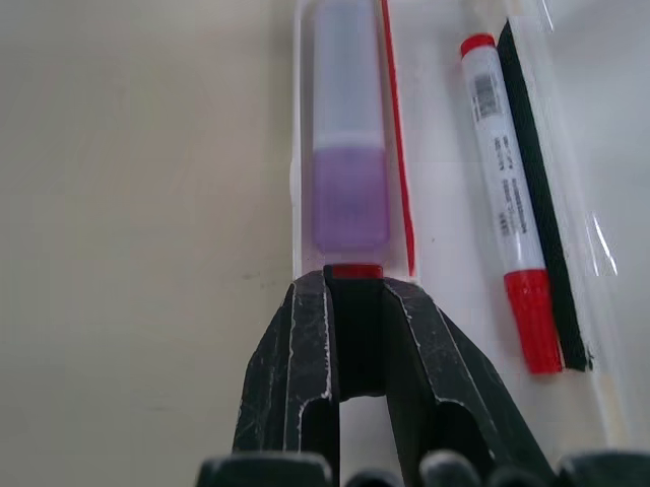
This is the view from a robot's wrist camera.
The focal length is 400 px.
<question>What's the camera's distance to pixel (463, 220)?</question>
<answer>Approximately 5.7 inches</answer>
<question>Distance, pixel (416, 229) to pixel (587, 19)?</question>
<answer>Approximately 4.1 inches</answer>
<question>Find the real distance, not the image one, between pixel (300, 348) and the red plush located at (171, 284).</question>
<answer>No red plush in this image</answer>
